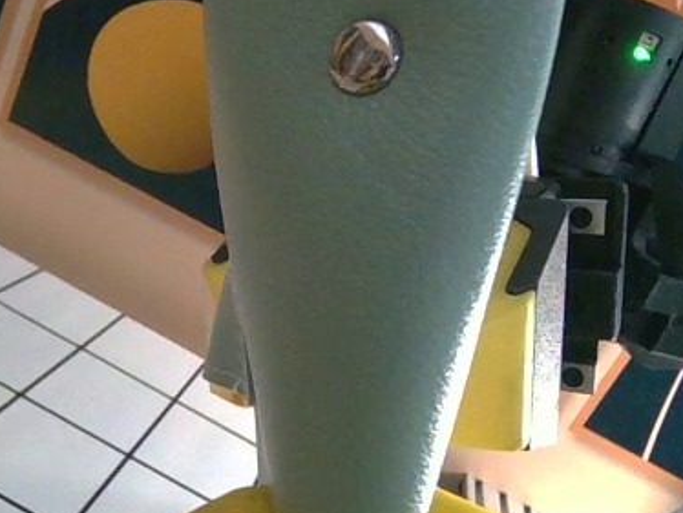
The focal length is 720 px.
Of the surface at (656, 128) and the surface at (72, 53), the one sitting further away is the surface at (72, 53).
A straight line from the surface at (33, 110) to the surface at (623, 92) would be 68.1cm long.
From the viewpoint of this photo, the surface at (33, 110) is 77.0cm away.
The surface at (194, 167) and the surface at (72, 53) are 17.6cm apart.
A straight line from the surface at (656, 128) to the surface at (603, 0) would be 5.4cm long.
